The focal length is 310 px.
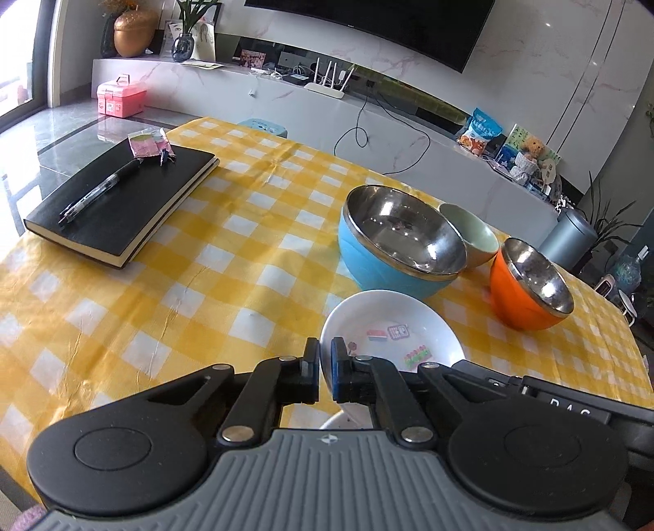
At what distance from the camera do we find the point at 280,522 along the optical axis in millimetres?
36

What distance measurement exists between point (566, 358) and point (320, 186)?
427 mm

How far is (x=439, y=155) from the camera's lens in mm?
1328

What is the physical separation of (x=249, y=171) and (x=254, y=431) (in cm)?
37.0

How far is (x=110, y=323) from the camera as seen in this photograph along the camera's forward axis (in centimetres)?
18.1

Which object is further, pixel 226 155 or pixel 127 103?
pixel 127 103

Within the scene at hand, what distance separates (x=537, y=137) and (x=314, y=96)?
4.152 ft

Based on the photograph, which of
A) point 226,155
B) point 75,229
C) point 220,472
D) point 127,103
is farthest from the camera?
point 127,103

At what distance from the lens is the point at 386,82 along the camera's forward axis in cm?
137.1

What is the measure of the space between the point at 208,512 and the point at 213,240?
264mm

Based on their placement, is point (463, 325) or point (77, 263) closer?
point (77, 263)

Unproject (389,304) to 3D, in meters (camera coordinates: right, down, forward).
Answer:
(0.039, 0.020, 0.190)

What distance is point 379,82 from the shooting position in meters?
1.38

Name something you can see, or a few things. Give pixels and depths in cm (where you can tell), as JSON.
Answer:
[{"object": "orange bowl", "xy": [519, 315], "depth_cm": 28.9}, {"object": "bench", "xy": [264, 126]}, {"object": "white plate", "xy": [393, 323], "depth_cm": 19.0}, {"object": "pale green bowl", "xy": [474, 237]}, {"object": "pen", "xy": [98, 192], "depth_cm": 22.9}, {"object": "blue bowl", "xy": [368, 266], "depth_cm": 24.0}]

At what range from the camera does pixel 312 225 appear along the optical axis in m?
0.34

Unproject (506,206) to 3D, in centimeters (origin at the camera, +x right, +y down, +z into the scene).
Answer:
(95.5, -35.6, 140.7)

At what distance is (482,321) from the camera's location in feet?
1.03

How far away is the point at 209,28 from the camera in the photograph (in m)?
1.17
